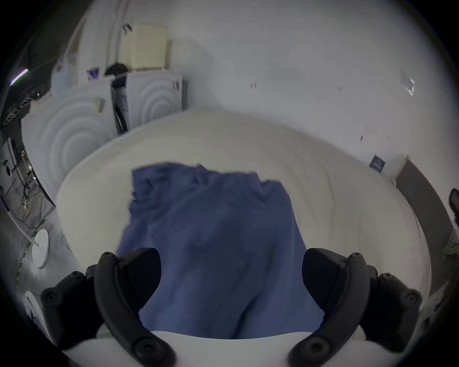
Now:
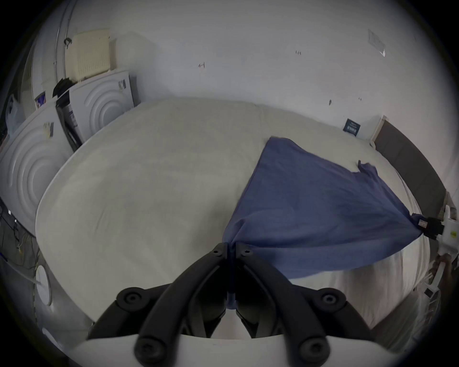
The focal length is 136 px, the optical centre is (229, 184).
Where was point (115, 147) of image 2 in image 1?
[175, 142]
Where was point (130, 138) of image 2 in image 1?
[189, 138]
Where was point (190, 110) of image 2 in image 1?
[243, 125]
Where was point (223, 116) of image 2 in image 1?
[273, 138]
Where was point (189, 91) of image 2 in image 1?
[237, 107]
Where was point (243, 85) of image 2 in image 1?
[287, 111]
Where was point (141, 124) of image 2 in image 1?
[198, 127]
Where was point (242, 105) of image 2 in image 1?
[286, 131]
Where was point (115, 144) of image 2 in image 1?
[173, 139]
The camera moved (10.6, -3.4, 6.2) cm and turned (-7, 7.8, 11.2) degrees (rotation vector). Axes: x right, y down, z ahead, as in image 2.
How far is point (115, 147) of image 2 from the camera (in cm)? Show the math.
Match in image 1: (175, 142)
Lens distortion: too large to triangulate
Depth ≈ 36.9 cm
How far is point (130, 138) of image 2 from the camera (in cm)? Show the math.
Match in image 1: (189, 138)
Lens distortion: too large to triangulate
Depth ≈ 40.8 cm
